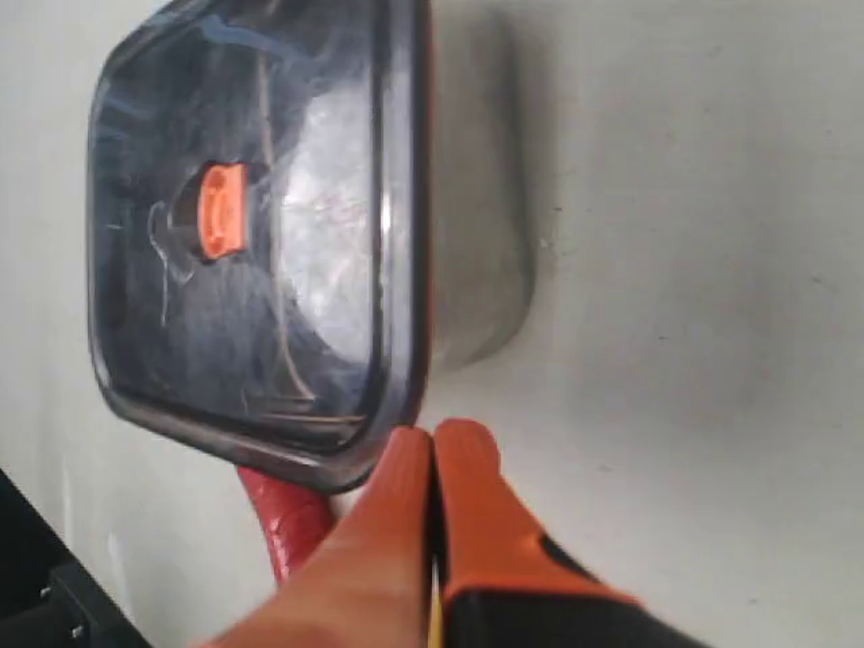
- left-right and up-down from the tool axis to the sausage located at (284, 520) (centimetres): 6 left and 12 down
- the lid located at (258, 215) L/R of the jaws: left
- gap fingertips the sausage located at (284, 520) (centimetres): 19
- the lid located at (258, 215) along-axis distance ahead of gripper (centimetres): 8
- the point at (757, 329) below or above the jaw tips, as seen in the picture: above
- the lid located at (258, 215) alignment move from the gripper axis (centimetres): 5 left and 3 up
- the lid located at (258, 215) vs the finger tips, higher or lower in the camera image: higher
